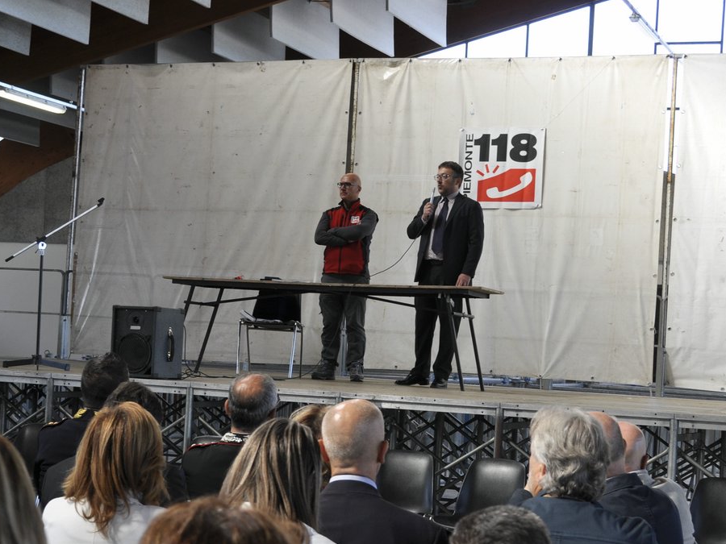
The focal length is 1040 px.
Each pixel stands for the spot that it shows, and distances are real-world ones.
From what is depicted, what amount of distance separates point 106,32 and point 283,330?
15.7ft

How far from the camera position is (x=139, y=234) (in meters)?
9.79

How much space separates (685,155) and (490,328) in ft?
6.87

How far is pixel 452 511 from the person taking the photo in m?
9.18

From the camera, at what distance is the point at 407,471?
201 inches

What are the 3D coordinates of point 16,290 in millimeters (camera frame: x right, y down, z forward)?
(-5358, 289, 16192)

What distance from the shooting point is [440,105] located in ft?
29.5

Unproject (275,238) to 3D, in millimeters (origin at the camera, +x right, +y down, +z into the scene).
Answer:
(-790, -305, 9454)

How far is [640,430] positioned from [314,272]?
19.6 feet

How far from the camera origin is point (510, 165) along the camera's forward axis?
29.0 feet

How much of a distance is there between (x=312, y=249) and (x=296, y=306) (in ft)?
2.30

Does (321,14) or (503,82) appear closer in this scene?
(503,82)

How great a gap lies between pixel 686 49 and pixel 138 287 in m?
7.77

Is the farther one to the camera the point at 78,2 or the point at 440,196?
the point at 78,2

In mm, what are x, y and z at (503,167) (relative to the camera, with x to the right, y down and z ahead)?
(1193, -888, 8869)

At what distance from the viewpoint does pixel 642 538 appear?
2.40m

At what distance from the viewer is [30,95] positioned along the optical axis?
10628mm

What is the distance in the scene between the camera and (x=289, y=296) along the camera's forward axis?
8893 millimetres

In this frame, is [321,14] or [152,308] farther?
[321,14]

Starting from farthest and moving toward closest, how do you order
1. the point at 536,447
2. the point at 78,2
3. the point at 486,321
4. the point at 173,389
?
the point at 78,2 > the point at 486,321 > the point at 173,389 > the point at 536,447

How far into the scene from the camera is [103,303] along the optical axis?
9.81 meters

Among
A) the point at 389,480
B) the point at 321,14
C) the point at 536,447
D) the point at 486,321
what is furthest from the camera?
the point at 321,14

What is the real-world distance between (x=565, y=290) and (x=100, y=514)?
6.47 metres
